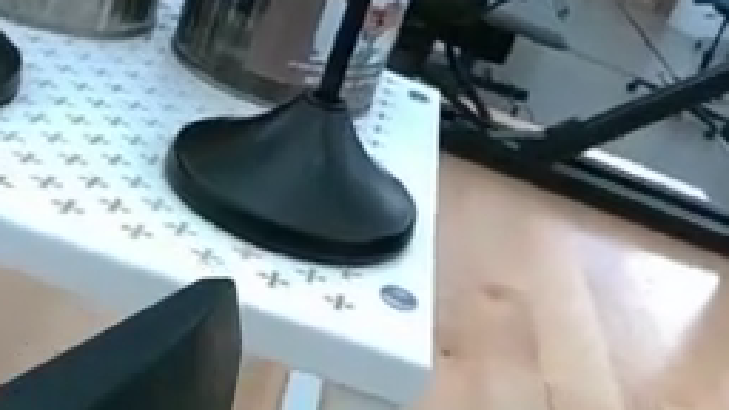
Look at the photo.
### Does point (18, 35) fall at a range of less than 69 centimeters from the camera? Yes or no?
Yes.

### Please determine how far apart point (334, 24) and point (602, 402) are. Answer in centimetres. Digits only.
29.3

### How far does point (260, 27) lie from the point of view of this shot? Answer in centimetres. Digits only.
30.0

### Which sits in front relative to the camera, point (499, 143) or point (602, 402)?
point (602, 402)

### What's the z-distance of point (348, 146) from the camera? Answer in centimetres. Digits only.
24.3

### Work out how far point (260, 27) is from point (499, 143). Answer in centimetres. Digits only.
49.4

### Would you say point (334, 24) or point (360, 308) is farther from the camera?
point (334, 24)

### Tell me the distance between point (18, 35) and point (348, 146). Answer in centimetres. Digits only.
12.3

